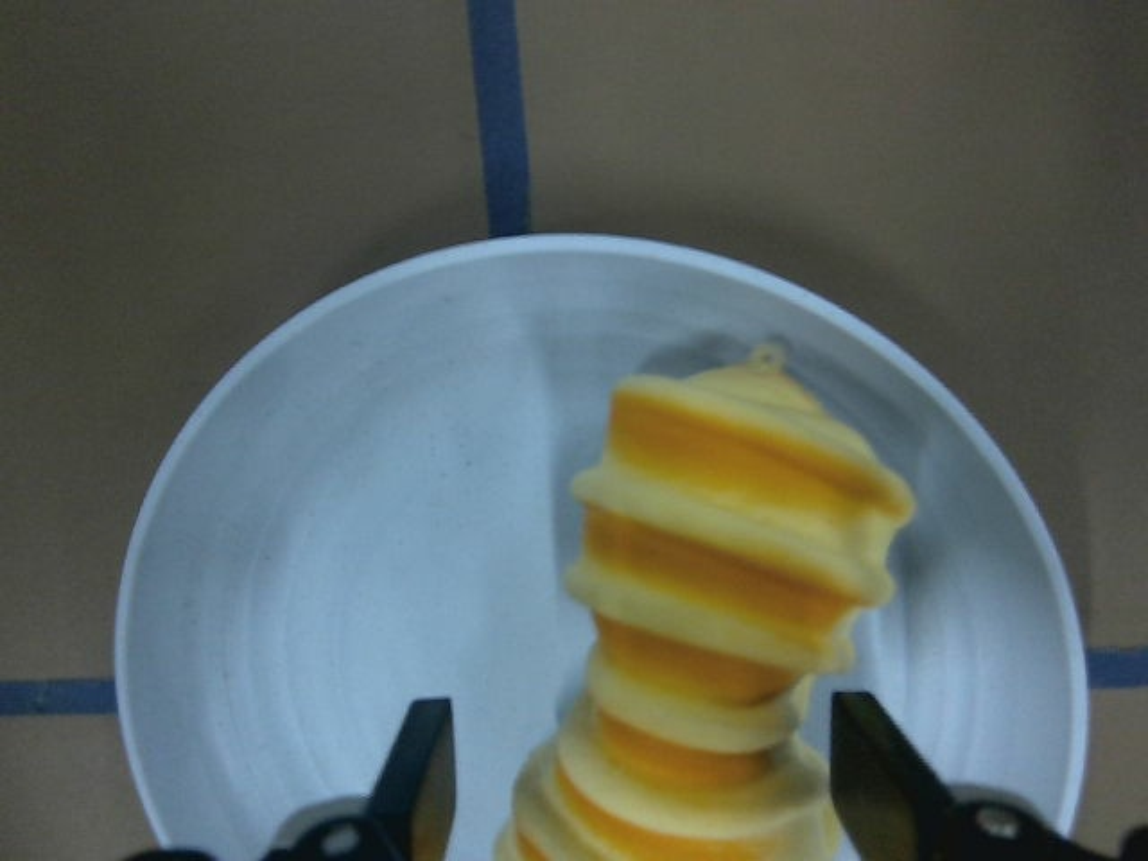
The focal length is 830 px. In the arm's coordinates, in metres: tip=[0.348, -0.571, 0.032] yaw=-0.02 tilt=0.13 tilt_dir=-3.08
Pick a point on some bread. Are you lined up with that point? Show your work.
Bread: pixel (736, 537)
Where the gripper would land: (639, 730)
Gap right in the image ~ 0.017 m
Gap up in the image ~ 0.041 m
Image right, in the arm's axes = (cos(yaw), sin(yaw)) = (cos(-0.02), sin(-0.02)) = (1.000, -0.020)
Image up, in the arm's axes = (-sin(yaw), cos(yaw)) = (0.020, 1.000)
Move = gap right * image right + gap up * image up = 0.017 * (1.000, -0.020) + 0.041 * (0.020, 1.000) = (0.018, 0.041) m
Goal = tip + move = (0.348, -0.571) + (0.018, 0.041) = (0.366, -0.530) m
Distance to move = sqrt(0.018**2 + 0.041**2) = 0.045 m
Lined up (within 0.02 m)? 0.045 >= 0.02, so no
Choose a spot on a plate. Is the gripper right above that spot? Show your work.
Plate: pixel (359, 537)
Where the gripper would land: (639, 730)
Gap right in the image ~ -0.068 m
Gap up in the image ~ 0.029 m
Image right, in the arm's axes = (cos(yaw), sin(yaw)) = (cos(-0.02), sin(-0.02)) = (1.000, -0.020)
Image up, in the arm's axes = (-sin(yaw), cos(yaw)) = (0.020, 1.000)
Move = gap right * image right + gap up * image up = -0.068 * (1.000, -0.020) + 0.029 * (0.020, 1.000) = (-0.067, 0.030) m
Goal = tip + move = (0.348, -0.571) + (-0.067, 0.030) = (0.281, -0.541) m
Distance to move = sqrt((-0.067)**2 + 0.030**2) = 0.073 m
Lined up (within 0.02 m)? 0.073 >= 0.02, so no
